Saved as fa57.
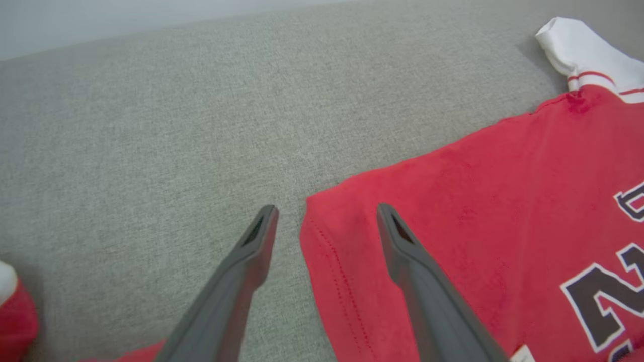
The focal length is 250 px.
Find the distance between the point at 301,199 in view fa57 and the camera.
Around 143 millimeters.
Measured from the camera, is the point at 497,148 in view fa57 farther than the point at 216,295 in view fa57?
Yes.
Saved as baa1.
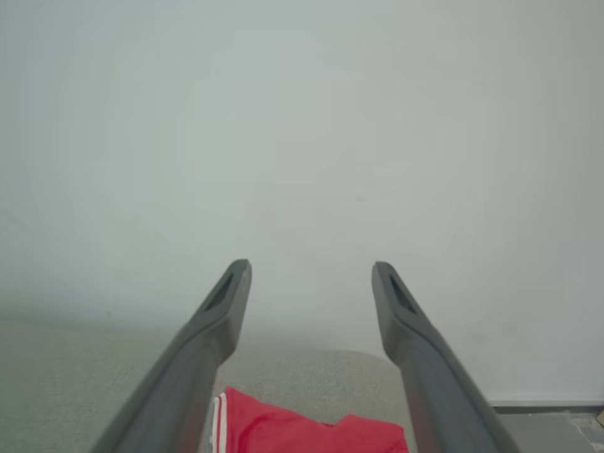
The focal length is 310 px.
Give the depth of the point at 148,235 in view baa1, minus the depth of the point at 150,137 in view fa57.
360 millimeters.
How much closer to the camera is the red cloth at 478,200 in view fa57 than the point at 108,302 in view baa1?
433 millimeters.
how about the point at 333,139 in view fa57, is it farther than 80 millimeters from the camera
Yes.
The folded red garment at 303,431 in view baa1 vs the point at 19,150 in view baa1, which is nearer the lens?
The folded red garment at 303,431 in view baa1.
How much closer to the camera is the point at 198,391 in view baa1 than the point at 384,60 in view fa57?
137 millimeters.
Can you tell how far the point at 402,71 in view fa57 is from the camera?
Around 201 millimeters.
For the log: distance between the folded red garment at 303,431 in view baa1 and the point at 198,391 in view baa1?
Around 307 millimeters.
